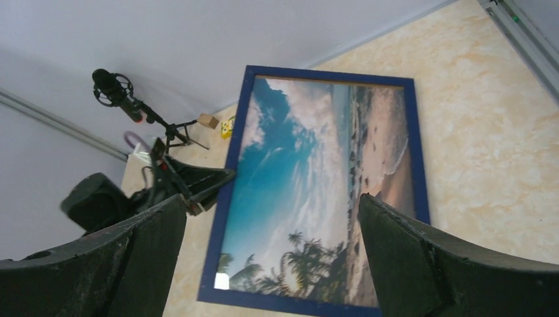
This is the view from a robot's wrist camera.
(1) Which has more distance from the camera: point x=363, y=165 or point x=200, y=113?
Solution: point x=200, y=113
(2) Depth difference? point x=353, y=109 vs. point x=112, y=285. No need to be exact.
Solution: 459 millimeters
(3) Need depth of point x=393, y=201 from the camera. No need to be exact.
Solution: 451 millimeters
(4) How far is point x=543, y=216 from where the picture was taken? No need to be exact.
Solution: 385 millimeters
